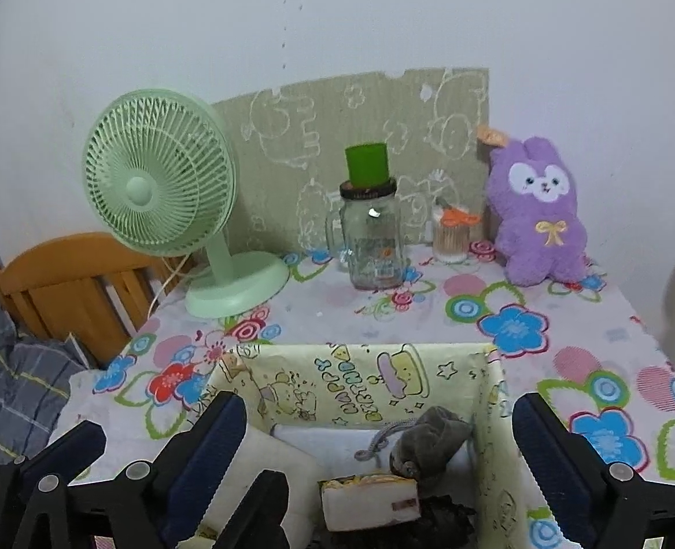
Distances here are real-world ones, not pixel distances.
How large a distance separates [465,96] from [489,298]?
0.977ft

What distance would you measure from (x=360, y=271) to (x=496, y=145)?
27.5cm

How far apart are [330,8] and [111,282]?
2.345 ft

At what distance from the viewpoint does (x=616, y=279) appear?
541 mm

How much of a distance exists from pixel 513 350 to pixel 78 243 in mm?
856

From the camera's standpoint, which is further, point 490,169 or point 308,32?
point 490,169

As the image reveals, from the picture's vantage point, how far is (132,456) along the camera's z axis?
287 mm

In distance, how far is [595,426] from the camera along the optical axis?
0.224m

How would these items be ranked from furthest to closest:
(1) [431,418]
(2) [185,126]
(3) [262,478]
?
(2) [185,126], (1) [431,418], (3) [262,478]

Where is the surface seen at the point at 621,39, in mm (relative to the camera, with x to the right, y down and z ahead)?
(431, -394, 336)

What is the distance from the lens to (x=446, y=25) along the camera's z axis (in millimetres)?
406

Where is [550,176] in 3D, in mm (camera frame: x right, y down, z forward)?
(286, -140, 411)

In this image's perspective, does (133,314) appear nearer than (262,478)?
No

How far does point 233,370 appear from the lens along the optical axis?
0.811 ft

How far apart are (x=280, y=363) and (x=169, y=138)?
26.3cm

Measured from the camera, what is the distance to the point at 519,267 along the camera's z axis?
41.4cm

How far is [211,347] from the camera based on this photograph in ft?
1.393

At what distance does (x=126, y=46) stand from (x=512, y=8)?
63.9 centimetres

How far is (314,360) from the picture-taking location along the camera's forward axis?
0.241 meters

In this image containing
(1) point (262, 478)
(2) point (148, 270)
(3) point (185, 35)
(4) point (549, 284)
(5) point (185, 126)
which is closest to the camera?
(1) point (262, 478)

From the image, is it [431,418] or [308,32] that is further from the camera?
[308,32]

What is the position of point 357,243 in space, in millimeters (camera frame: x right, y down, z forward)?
(24, -39, 443)

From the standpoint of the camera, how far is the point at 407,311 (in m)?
0.421
